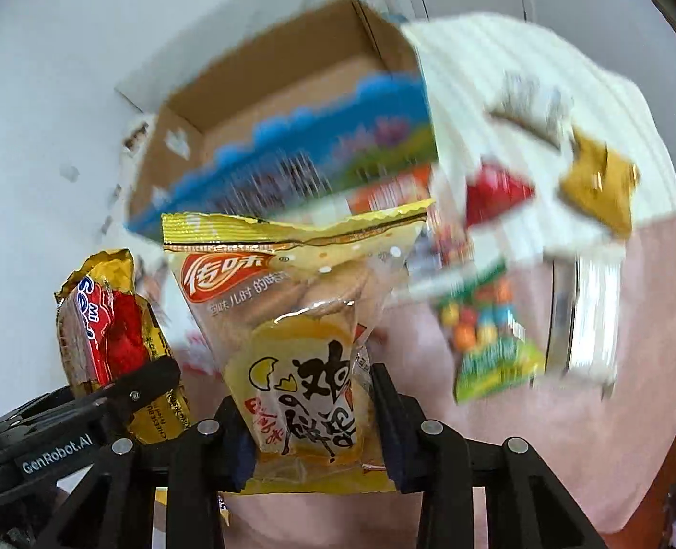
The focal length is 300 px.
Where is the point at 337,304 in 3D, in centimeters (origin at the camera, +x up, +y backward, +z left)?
(-0.7, -6.9, 0.0)

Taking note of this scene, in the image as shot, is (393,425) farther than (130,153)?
No

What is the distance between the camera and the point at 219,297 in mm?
70

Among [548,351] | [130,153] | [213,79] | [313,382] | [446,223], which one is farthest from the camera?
[130,153]

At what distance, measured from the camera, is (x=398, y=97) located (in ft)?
0.56

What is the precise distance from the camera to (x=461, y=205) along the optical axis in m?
0.22

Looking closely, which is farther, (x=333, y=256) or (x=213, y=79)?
(x=213, y=79)

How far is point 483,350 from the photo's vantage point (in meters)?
0.18

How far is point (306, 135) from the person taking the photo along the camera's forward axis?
0.19 m

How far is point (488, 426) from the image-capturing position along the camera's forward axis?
16.1 cm

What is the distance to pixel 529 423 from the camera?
0.484 feet

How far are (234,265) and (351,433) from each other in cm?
5.7

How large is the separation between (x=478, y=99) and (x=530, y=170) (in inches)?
3.79

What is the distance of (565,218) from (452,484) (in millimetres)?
211

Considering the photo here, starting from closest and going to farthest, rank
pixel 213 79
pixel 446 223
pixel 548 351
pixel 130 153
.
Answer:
pixel 548 351 < pixel 446 223 < pixel 213 79 < pixel 130 153

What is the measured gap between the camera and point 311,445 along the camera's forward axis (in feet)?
0.25

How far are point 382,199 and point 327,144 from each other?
0.07 metres

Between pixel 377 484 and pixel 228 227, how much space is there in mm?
92

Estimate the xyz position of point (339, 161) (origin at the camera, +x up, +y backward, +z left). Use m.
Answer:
(0.092, -0.227, -0.002)

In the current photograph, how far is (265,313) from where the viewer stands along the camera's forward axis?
0.07 metres

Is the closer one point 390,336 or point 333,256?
point 333,256

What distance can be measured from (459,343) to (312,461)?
14.6 cm

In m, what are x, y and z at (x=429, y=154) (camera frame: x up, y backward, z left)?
(0.102, -0.228, -0.078)
